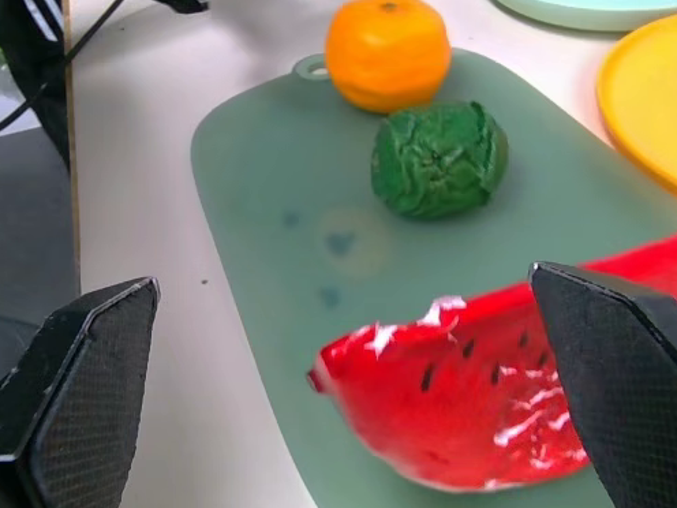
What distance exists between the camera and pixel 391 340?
0.462 feet

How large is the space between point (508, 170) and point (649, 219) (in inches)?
2.78

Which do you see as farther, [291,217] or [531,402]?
[291,217]

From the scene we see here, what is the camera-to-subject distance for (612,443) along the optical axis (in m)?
0.08

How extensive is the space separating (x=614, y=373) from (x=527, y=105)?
28.8 cm

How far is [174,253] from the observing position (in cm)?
27.9

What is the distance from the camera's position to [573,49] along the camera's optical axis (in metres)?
0.38

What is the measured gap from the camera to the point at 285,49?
1.320 feet

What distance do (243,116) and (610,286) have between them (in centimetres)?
29.8

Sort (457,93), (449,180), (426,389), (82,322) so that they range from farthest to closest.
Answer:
(457,93) > (449,180) > (426,389) > (82,322)

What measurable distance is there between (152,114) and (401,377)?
0.951 ft

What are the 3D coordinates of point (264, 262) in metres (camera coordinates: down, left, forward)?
(0.004, 0.038, 0.269)

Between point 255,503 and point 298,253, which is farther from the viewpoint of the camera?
point 298,253

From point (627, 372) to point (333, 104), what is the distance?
11.69 inches

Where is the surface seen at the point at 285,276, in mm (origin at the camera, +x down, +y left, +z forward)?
(11, 26, 262)

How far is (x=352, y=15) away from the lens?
304 millimetres

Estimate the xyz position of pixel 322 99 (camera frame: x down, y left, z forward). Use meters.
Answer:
(-0.101, 0.011, 0.352)

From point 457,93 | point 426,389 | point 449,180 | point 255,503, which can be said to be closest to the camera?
point 426,389

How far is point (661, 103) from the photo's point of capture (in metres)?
0.32

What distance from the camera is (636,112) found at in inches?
12.54

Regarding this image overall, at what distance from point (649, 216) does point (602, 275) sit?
21.3 cm

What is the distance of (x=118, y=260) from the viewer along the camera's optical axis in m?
0.28

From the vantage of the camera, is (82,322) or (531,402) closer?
(82,322)
